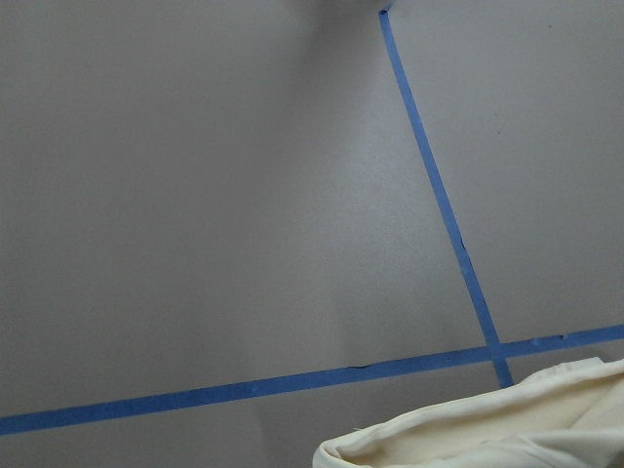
Query: What is the Euclidean distance between the surface at (x=485, y=382) and the surface at (x=598, y=196) (cm)? Digits only.
Result: 20.3
Query: What's the z-distance of the surface at (x=258, y=254) from the camera (cm)? Digits only.
Result: 32.9
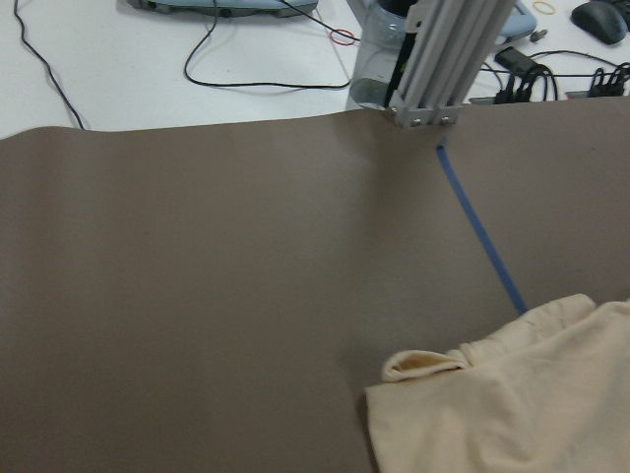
Query: What is the Euclidean distance between the surface at (x=409, y=291) and the surface at (x=591, y=172) (cm)? Digits only.
Result: 26.3
Query: What's the z-distance of the surface at (x=250, y=223) from the camera (cm)? Digits only.
Result: 37.3
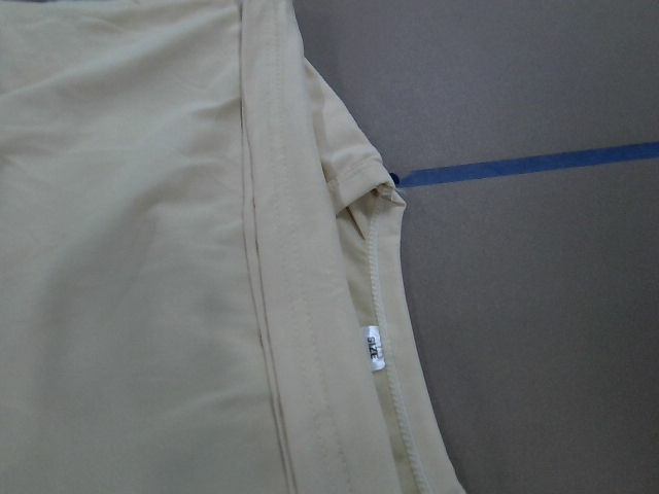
Query: What is the Euclidean distance between the surface at (x=240, y=286) and the surface at (x=74, y=426) (cm)? Digits only.
Result: 9.1
Query: What's the z-distance of the surface at (x=74, y=426) from the camera (cm)? Digits only.
Result: 20.2
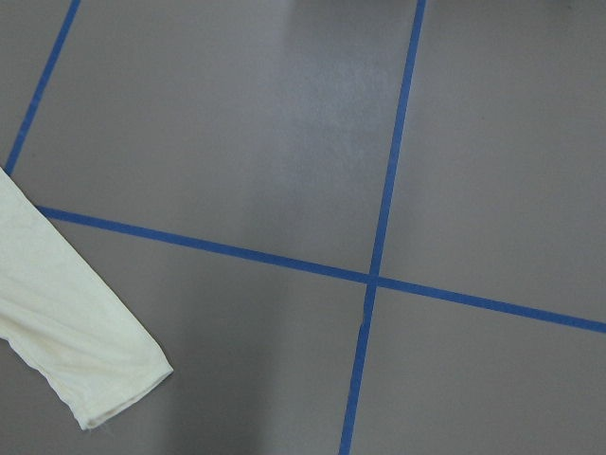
Query: What is the Euclidean distance between the surface at (x=66, y=169) and the surface at (x=387, y=156) (cm)? Digits only.
Result: 34.6
Query: What's the z-distance of the surface at (x=43, y=123) from the camera (cm)? Digits only.
Result: 47.8
